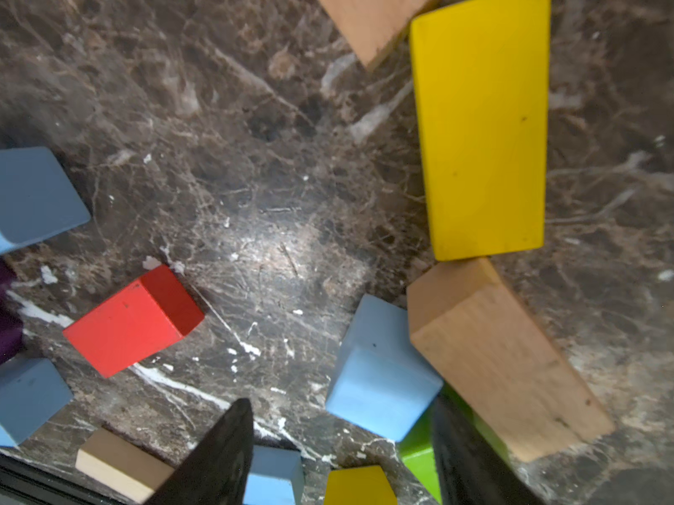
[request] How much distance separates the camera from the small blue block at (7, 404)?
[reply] Approximately 148 millimetres.
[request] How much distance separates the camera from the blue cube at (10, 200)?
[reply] Approximately 98 millimetres.
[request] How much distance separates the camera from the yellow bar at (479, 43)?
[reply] Approximately 67 millimetres.
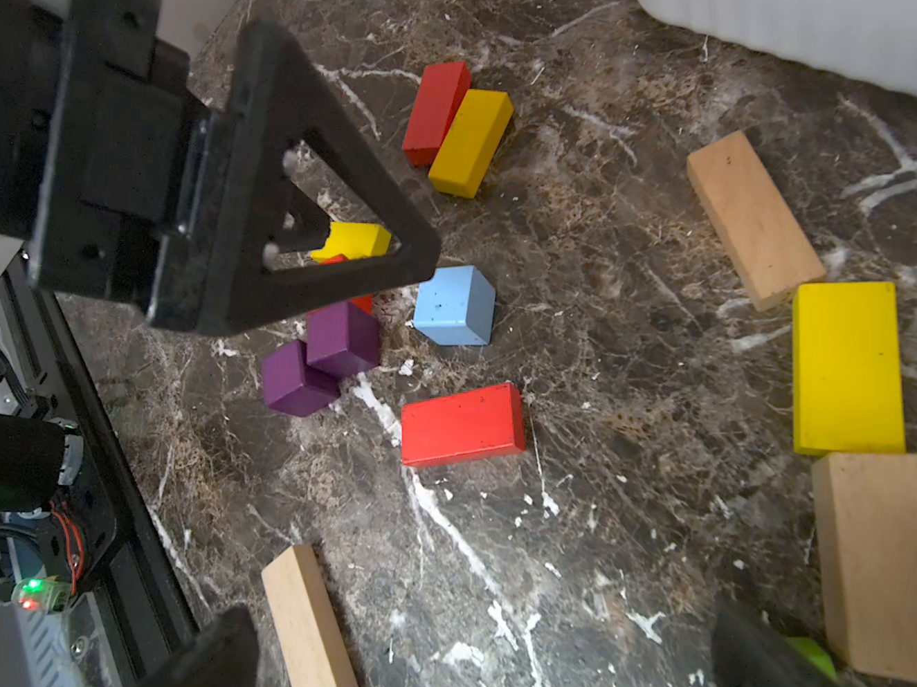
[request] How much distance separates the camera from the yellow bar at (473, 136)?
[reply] Approximately 273 millimetres.
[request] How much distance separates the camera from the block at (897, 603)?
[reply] Approximately 135 millimetres.
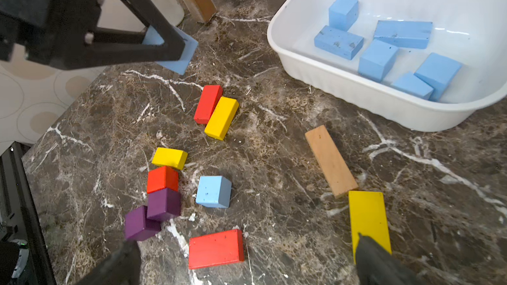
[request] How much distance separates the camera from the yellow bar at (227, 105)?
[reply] Approximately 327 millimetres.
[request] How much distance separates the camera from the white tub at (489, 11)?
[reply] Approximately 233 millimetres.
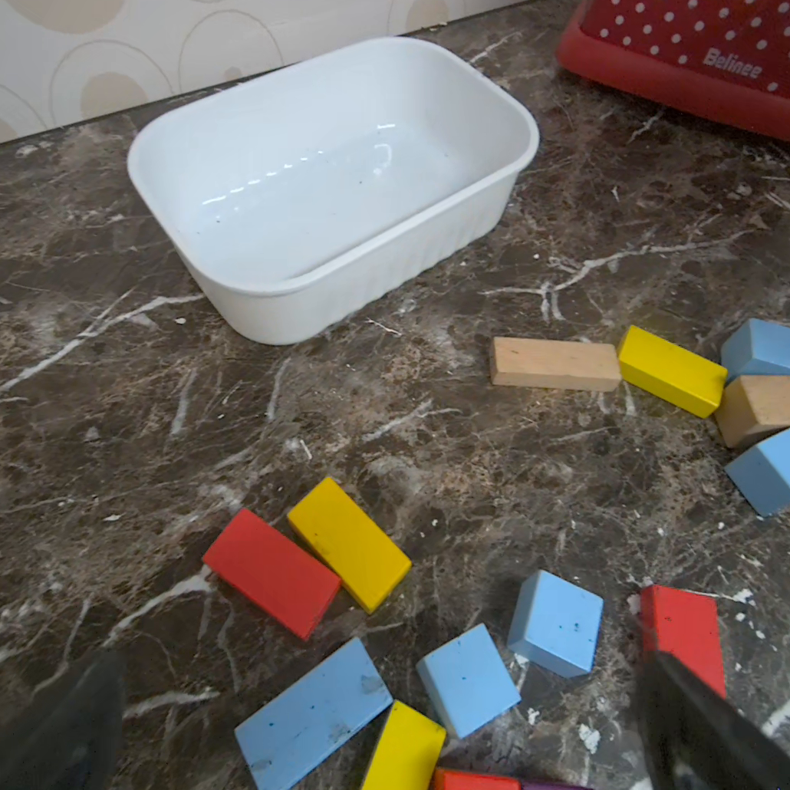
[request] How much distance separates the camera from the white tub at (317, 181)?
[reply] Approximately 391 millimetres.
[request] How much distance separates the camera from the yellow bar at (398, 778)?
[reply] Approximately 204 millimetres.
